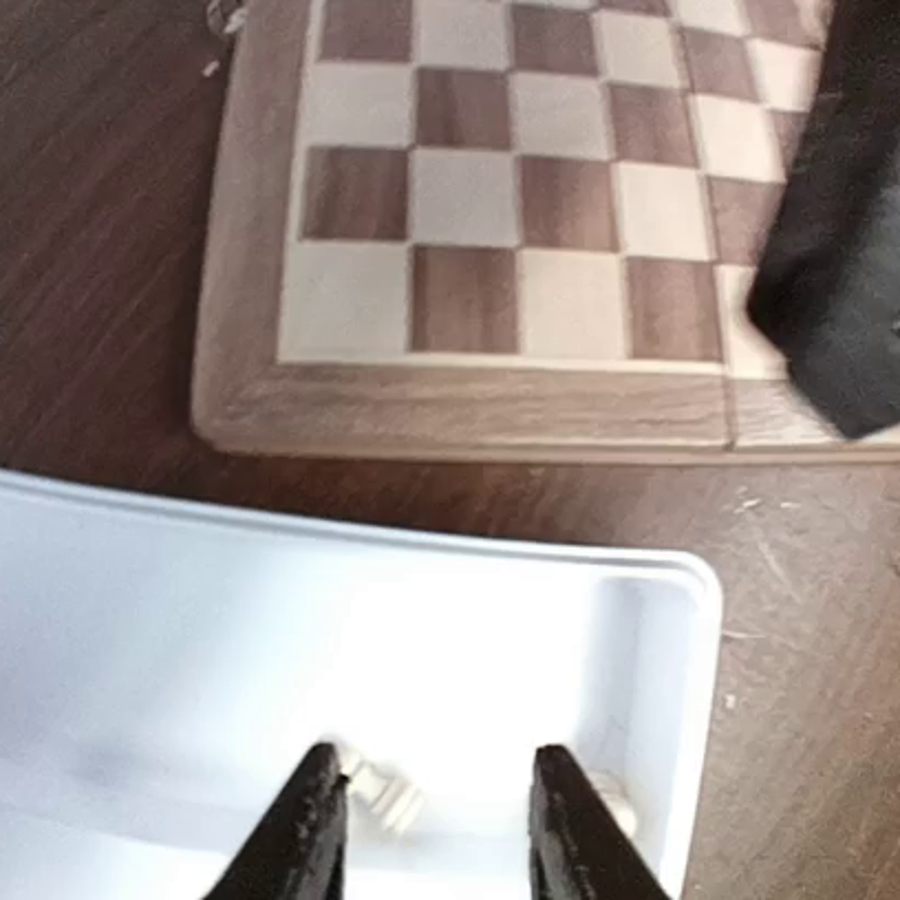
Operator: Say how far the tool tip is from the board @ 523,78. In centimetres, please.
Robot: 19.3 cm
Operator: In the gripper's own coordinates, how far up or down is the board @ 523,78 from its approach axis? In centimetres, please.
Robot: Up by 8.7 cm
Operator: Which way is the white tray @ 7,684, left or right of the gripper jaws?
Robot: Left
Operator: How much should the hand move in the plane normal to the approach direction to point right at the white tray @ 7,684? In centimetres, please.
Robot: Left by 12.4 cm, then down by 6.4 cm
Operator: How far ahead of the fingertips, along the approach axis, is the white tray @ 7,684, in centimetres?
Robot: 6.4 cm
